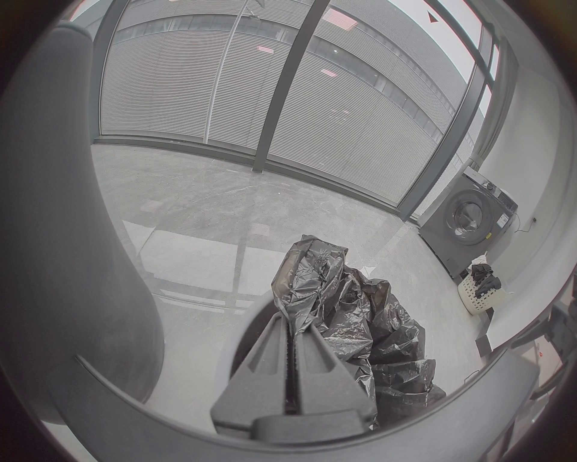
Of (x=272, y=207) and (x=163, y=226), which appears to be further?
(x=272, y=207)

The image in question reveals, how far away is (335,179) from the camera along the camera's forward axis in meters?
1.142

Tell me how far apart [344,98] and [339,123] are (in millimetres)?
166

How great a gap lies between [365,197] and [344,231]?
635 mm

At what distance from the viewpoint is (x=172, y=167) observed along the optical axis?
2.194ft

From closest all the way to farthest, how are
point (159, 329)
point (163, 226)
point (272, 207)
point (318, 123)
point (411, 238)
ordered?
point (159, 329) → point (163, 226) → point (272, 207) → point (318, 123) → point (411, 238)

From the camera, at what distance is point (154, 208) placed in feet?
1.460

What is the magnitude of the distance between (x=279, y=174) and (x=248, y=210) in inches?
19.63

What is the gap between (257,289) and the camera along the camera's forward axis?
387 millimetres

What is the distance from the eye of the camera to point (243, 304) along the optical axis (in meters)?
0.345

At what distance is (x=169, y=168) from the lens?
65.2cm

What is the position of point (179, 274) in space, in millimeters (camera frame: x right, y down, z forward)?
(-277, 108, 335)

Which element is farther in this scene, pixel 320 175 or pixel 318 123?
pixel 320 175

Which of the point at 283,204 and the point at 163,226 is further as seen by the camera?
the point at 283,204

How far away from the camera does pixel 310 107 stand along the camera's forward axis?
79.4 cm

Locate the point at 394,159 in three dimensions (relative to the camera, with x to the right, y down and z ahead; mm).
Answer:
(855, -584, 1038)

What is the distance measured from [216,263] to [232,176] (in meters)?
0.557

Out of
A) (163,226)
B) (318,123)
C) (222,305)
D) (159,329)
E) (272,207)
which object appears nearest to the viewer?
(159,329)

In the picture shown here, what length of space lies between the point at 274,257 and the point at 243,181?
491mm

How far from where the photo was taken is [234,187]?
709 millimetres

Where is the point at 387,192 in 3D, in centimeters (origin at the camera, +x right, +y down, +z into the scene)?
(91.1, -35.5, 125.6)

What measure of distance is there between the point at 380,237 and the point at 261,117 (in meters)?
1.028

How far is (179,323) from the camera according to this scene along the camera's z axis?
0.846 feet
